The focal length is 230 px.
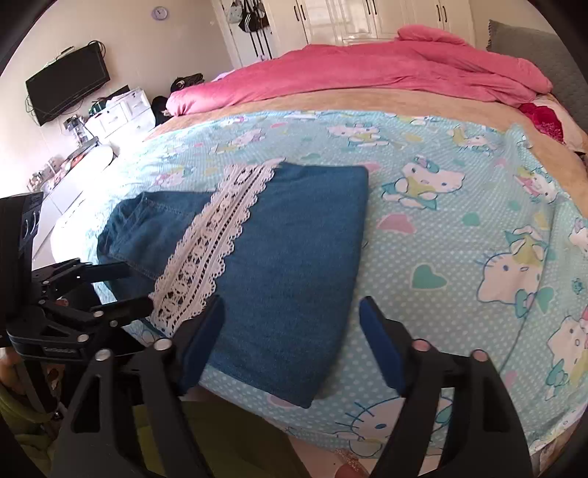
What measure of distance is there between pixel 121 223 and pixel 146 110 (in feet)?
6.067

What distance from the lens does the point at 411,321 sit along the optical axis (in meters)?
0.134

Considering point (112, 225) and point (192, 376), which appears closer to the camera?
point (192, 376)

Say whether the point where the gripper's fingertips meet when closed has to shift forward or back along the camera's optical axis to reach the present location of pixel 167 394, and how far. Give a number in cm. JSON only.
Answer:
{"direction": "back", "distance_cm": 8.1}

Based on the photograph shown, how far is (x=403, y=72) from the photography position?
0.549 metres

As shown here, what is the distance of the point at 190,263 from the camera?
19.5 centimetres

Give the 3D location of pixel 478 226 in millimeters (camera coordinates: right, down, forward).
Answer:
(190, -16, 171)

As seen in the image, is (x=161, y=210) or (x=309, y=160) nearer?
(x=161, y=210)

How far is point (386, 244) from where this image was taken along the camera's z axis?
0.182m

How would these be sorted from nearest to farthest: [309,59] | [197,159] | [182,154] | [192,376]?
[192,376] → [197,159] → [182,154] → [309,59]

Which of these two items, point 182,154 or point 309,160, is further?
point 182,154

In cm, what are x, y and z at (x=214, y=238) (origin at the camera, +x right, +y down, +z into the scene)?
(-7.3, -0.3, 20.4)

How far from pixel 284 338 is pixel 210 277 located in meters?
0.083

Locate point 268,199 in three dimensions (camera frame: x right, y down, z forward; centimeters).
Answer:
(-2.3, -4.2, 22.1)

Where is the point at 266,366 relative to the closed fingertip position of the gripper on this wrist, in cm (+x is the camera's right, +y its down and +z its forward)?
(-1.7, 4.5, 0.2)

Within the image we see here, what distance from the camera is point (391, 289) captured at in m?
0.153

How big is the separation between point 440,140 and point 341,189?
24.0 centimetres

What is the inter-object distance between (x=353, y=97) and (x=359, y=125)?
242 millimetres

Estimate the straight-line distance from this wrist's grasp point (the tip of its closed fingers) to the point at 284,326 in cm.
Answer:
3.1

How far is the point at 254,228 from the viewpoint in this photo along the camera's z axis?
0.204m

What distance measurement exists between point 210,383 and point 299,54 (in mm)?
1286

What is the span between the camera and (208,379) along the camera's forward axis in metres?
0.159

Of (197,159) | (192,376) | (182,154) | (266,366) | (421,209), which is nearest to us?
(192,376)

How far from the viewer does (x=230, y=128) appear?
0.516m

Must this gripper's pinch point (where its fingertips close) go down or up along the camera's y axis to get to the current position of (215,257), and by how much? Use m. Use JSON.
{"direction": "up", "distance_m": 0.023}

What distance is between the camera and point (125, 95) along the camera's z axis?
113.6 cm

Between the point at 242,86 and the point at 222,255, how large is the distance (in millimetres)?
812
